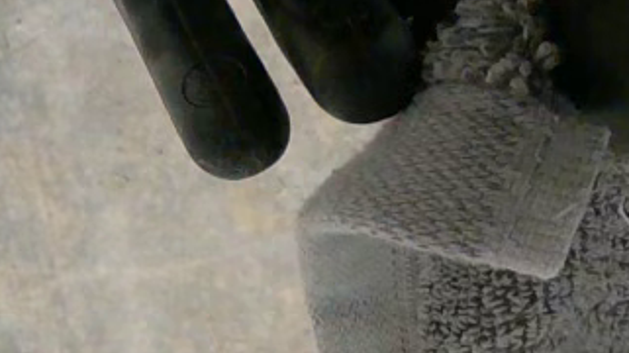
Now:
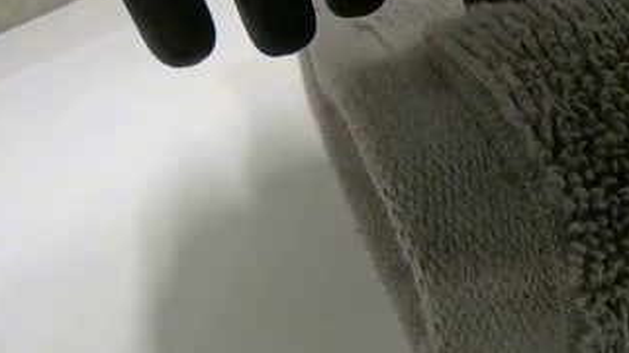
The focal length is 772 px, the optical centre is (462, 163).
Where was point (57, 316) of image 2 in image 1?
out of view
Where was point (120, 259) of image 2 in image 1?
out of view
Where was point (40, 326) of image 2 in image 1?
out of view
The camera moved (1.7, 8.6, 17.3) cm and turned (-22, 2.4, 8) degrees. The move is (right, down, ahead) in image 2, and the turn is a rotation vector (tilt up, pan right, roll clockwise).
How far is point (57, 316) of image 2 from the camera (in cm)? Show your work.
Same point in image 1: out of view, so can't triangulate
Depth by eye: about 23.2 cm
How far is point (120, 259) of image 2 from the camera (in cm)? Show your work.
Same point in image 1: out of view, so can't triangulate
Depth by eye: about 24.8 cm
